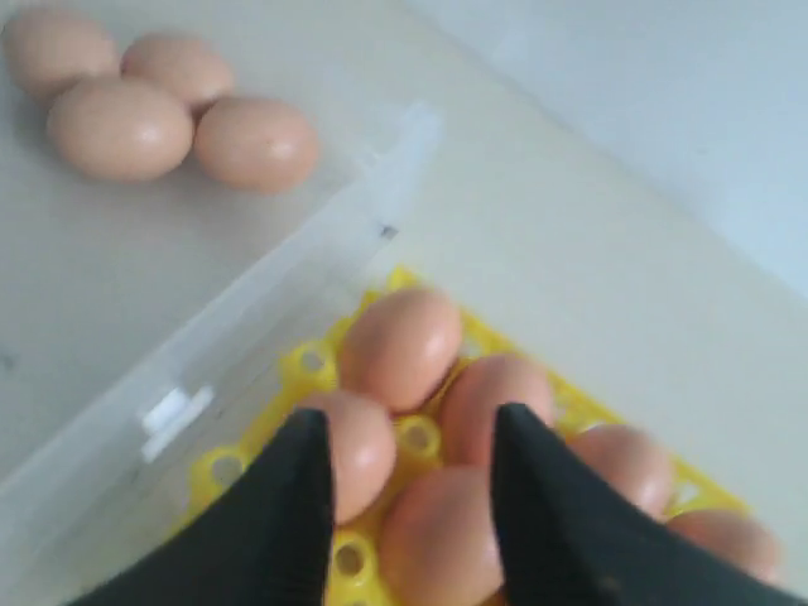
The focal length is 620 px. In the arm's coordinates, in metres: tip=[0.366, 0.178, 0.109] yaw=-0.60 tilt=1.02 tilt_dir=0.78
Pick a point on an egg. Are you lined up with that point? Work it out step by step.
Egg: pixel (443, 537)
Spot straight below the gripper: (278, 587)
Error right in the picture ~ 0.037 m
Error up in the picture ~ 0.005 m
Picture right, in the arm's axes = (cos(yaw), sin(yaw)) = (cos(-0.60), sin(-0.60)) = (0.825, -0.565)
Picture up, in the arm's axes = (-sin(yaw), cos(yaw)) = (0.565, 0.825)
Move = error right * picture right + error up * picture up = 0.037 * (0.825, -0.565) + 0.005 * (0.565, 0.825) = (0.033, -0.017) m
Target = tip + move = (0.366, 0.178) + (0.033, -0.017) = (0.399, 0.161) m
Distance to move = sqrt(0.033**2 + (-0.017)**2) = 0.037 m
Lined up (within 0.02 m)? 0.037 >= 0.02, so no
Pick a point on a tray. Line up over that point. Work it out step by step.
Tray: pixel (309, 366)
Spot straight below the gripper: (278, 587)
Error right in the picture ~ -0.005 m, after correcting for the viewing angle (in raw pixels, the point is right of the landing spot)
Error up in the picture ~ 0.066 m
Picture right, in the arm's axes = (cos(yaw), sin(yaw)) = (cos(-0.60), sin(-0.60)) = (0.825, -0.565)
Picture up, in the arm's axes = (-sin(yaw), cos(yaw)) = (0.565, 0.825)
Move = error right * picture right + error up * picture up = -0.005 * (0.825, -0.565) + 0.066 * (0.565, 0.825) = (0.033, 0.057) m
Target = tip + move = (0.366, 0.178) + (0.033, 0.057) = (0.399, 0.235) m
Distance to move = sqrt(0.033**2 + 0.057**2) = 0.066 m
Lined up to begin with (within 0.02 m)? 0.066 >= 0.02, so no
